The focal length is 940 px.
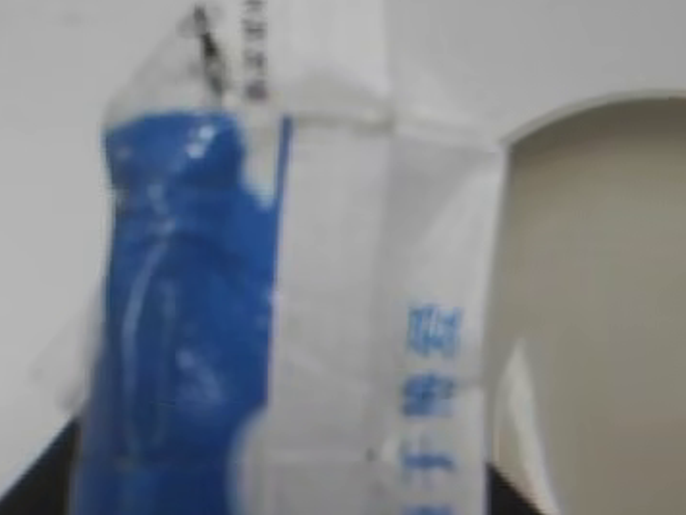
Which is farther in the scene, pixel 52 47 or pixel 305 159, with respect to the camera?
pixel 52 47

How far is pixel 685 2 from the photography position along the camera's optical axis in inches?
13.45

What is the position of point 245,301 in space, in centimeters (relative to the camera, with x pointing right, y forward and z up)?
(-0.7, 7.0, -0.3)

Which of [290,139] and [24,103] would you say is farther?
[24,103]

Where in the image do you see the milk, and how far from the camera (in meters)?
[276,421], 0.069 meters

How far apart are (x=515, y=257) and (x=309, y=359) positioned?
20.3 centimetres

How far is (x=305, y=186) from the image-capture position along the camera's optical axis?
0.072m

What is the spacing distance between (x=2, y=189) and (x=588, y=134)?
0.533 ft

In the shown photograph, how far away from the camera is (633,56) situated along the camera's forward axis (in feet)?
1.069

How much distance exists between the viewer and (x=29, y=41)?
0.834 ft

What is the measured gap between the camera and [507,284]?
10.49 inches

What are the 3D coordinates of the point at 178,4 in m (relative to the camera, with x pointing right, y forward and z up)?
(-0.048, 0.273, 0.075)

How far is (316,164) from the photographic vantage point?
73mm

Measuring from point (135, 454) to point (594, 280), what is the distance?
227 mm

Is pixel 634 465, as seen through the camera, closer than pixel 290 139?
No

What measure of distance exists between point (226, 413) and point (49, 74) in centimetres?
20.8

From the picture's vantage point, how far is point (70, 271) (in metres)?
0.239

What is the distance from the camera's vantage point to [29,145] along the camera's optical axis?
245 mm
